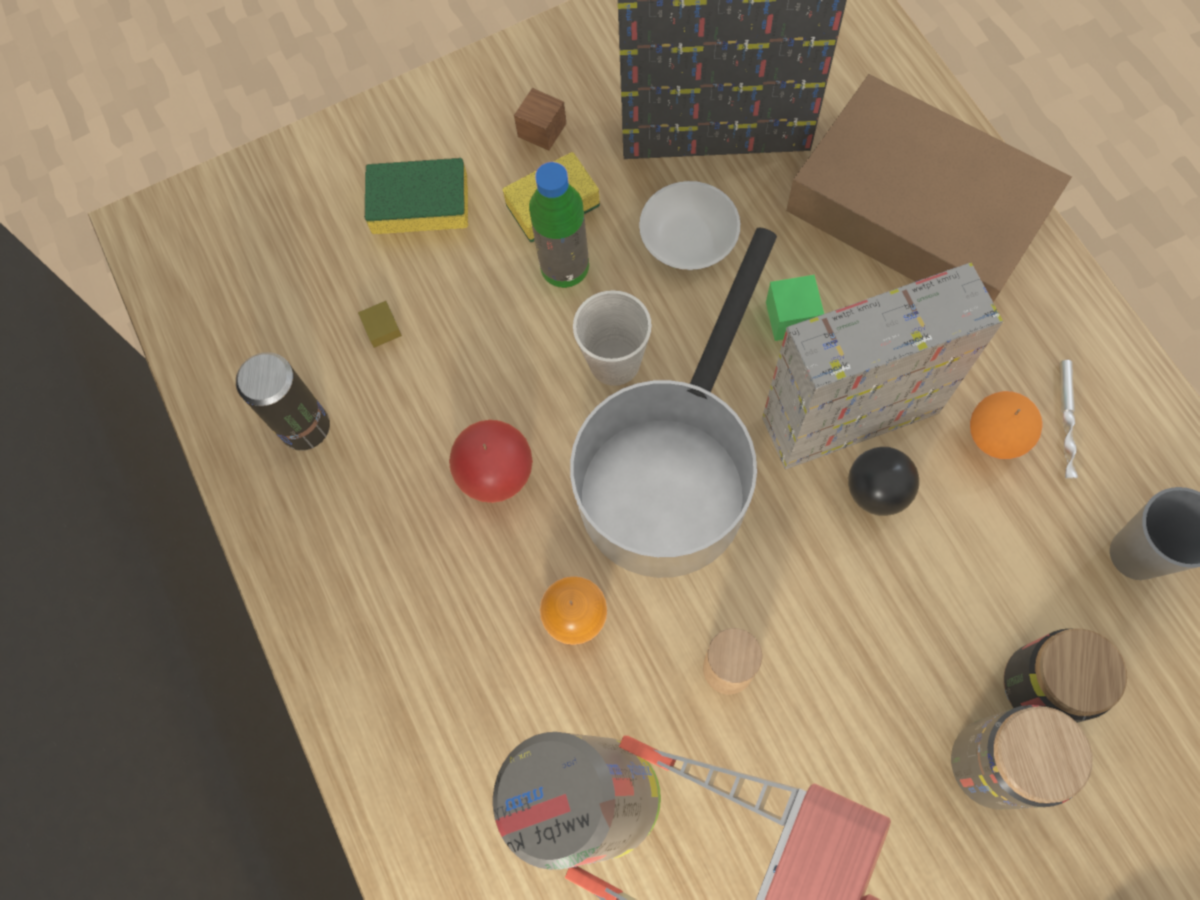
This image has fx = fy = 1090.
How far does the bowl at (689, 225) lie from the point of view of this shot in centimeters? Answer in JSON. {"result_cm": 117.9}
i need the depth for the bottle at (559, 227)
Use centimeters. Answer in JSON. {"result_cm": 105.1}
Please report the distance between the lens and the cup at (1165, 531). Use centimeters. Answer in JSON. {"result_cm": 102.7}
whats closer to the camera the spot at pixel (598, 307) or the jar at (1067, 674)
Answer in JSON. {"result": "jar at (1067, 674)"}
